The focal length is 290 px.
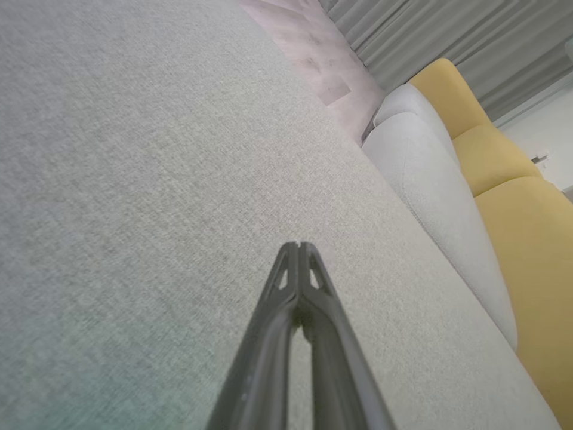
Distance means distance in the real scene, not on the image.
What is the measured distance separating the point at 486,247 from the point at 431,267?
65.7 centimetres

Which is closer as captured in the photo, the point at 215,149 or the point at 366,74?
the point at 215,149

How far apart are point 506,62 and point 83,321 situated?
391.1cm

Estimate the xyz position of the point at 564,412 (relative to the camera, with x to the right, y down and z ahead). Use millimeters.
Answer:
(661, 469, 613)

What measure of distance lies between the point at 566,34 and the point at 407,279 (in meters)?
3.848

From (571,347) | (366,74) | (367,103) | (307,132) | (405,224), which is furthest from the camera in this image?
(366,74)

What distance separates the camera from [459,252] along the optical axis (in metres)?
0.644

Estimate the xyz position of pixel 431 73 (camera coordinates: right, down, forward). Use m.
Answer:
(1.220, -1.192, 2.438)

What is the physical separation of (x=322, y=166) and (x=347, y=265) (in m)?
0.099

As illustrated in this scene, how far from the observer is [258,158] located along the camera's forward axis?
0.208m

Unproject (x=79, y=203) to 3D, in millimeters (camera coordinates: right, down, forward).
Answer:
(-85, -5, 121)

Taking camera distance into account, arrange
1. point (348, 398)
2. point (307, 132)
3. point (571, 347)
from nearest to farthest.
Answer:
point (348, 398) < point (307, 132) < point (571, 347)

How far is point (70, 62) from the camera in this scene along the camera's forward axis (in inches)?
5.92

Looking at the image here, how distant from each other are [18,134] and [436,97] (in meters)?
2.903

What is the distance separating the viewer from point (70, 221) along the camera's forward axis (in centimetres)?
11.6

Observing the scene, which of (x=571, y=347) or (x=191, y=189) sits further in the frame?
(x=571, y=347)

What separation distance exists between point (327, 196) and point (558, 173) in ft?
7.124

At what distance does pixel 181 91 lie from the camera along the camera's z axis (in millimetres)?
194

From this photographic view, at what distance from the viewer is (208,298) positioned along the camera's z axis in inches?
5.39

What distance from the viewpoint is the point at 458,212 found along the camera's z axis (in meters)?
0.766

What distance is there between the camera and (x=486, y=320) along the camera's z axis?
1.311 feet

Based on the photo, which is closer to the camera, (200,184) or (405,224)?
(200,184)

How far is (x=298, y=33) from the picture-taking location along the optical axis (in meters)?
1.967
